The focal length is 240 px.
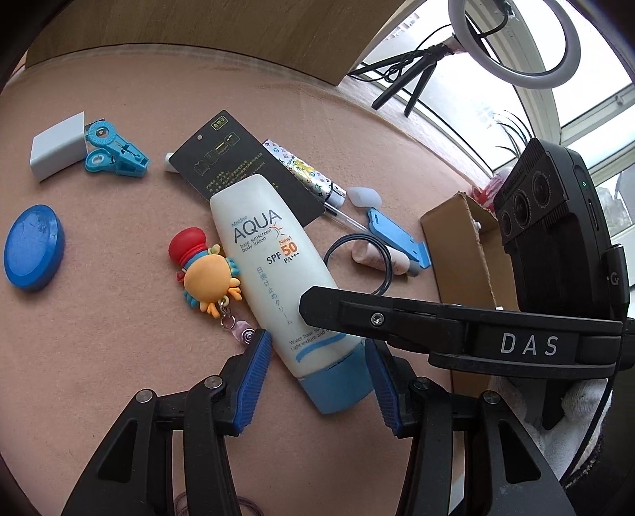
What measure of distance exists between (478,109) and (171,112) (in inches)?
31.89

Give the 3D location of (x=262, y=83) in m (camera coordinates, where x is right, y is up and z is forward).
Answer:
(-0.064, 0.213, 0.212)

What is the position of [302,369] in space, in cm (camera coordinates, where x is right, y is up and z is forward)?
(-0.8, -5.2, 12.2)

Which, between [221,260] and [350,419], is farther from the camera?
[350,419]

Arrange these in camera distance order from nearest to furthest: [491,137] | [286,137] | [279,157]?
[279,157], [286,137], [491,137]

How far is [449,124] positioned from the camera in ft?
1.910

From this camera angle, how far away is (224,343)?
0.121m

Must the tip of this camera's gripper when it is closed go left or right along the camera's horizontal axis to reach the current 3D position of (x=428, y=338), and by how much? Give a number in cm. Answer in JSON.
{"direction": "right", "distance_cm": 3.5}

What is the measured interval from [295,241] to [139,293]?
0.295ft

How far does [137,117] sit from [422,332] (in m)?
0.233

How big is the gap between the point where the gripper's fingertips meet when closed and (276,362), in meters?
0.030

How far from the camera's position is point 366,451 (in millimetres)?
139

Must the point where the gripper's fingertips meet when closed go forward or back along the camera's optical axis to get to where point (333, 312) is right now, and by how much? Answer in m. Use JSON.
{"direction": "back", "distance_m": 0.027}

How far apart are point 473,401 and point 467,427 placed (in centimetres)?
1.0

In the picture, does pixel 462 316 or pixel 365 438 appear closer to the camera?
pixel 462 316

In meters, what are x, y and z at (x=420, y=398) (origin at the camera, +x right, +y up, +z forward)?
(0.035, -0.043, 0.070)

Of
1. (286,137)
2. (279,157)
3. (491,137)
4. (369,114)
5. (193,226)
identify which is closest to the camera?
(193,226)

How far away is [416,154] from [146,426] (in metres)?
0.448

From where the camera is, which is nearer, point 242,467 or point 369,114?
point 242,467

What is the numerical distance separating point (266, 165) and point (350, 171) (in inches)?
4.39

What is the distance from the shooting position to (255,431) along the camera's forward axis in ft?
0.363

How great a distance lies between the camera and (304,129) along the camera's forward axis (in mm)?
218

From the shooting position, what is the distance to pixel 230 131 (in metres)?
0.133

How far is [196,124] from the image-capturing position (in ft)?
0.501

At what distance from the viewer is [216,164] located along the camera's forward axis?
12.9 centimetres

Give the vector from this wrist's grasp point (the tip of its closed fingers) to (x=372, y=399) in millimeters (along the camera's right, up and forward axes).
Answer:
(39, -58, 27)

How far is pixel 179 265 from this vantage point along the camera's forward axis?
0.120 meters
